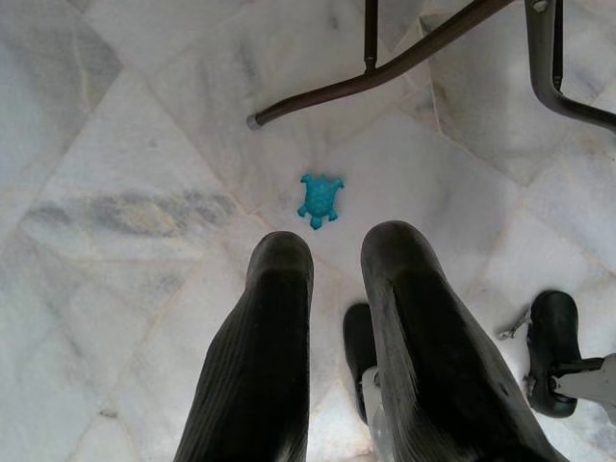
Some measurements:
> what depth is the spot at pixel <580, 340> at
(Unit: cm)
63.2 cm
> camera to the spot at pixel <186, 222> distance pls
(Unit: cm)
67.0 cm
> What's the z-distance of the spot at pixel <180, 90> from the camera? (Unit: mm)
686 mm
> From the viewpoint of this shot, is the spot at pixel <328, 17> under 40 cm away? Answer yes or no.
No
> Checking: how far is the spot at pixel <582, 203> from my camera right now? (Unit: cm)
63.5 cm
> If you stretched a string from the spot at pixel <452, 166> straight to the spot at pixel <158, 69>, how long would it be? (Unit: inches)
21.1 in
